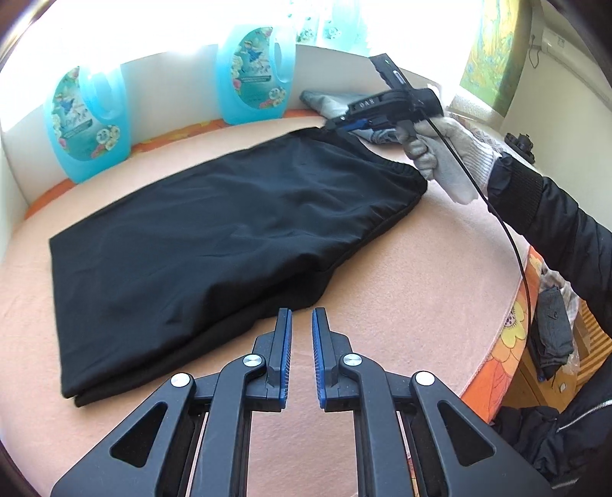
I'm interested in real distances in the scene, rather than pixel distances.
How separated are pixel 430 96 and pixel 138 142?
1.737 feet

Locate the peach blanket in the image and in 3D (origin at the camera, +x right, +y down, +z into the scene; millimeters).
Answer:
(421,268), at (124, 14, 220)

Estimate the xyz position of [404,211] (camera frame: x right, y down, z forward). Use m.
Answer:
(0.124, -0.051, 0.262)

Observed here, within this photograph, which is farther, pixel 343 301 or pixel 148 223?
pixel 148 223

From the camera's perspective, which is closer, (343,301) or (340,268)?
(343,301)

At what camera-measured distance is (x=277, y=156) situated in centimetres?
30.5

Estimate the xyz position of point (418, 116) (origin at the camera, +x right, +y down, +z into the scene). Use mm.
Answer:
(155, -183, 245)

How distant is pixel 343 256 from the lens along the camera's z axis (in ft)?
0.644

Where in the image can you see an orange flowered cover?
[509,337]

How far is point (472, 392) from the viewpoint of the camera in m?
0.136

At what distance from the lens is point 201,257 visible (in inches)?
7.29

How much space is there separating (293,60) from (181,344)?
53.6 centimetres

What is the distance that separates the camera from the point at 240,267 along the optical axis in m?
0.171

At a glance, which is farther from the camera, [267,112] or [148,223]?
[267,112]

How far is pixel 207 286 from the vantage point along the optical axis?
161 mm

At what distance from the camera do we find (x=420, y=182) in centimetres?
29.3

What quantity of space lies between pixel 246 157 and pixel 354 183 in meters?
0.151

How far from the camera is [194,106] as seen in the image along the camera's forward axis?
1.274 feet

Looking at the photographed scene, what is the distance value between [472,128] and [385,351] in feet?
4.123
